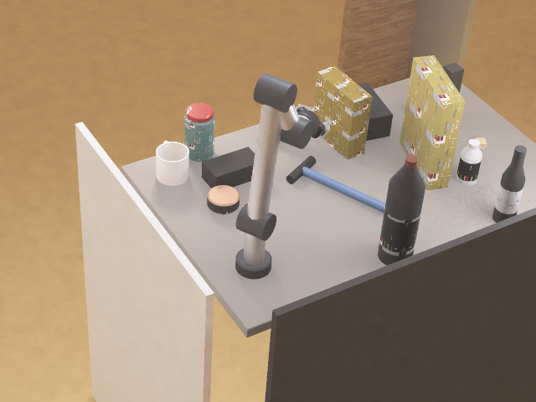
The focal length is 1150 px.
lens-to-can at [223, 199] distance (feet) = 9.8
depth reading for the box at [431, 121] (feet) = 9.9
the bottle at [402, 213]/the spot at [243, 125] farther from lens = spot at [243, 125]
camera-to-spot at [47, 190] distance (feet) = 14.4
true distance the box at [431, 121] to the bottle at [402, 213] (feet) = 1.2
distance the spot at [47, 190] to the spot at [129, 2] (feet) = 4.7
